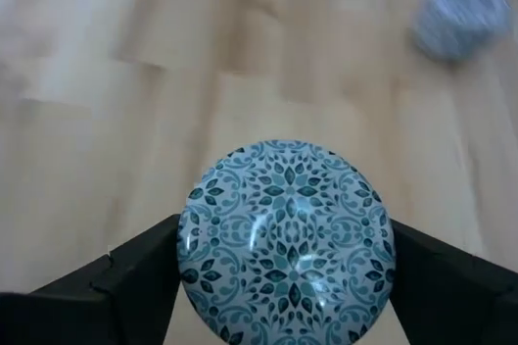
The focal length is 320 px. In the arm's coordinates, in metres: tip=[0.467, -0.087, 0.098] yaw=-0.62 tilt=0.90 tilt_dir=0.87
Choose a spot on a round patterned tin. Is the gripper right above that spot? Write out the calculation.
Round patterned tin: at (284, 240)
Spot straight below the gripper: (280, 229)
Offset right in the picture: about -0.003 m
Offset up in the picture: about -0.012 m
Picture right, in the arm's axes = (cos(yaw), sin(yaw)) = (cos(-0.62), sin(-0.62)) = (0.814, -0.581)
Picture up, in the arm's axes = (-sin(yaw), cos(yaw)) = (0.581, 0.814)
Move = offset right * picture right + offset up * picture up = -0.003 * (0.814, -0.581) + (-0.012) * (0.581, 0.814) = (-0.009, -0.008) m
Goal = tip + move = (0.467, -0.087) + (-0.009, -0.008) = (0.458, -0.095) m
Length of the move = sqrt((-0.009)^2 + (-0.008)^2) = 0.012 m
Lined up (within 0.02 m)? 0.012 < 0.02, so yes
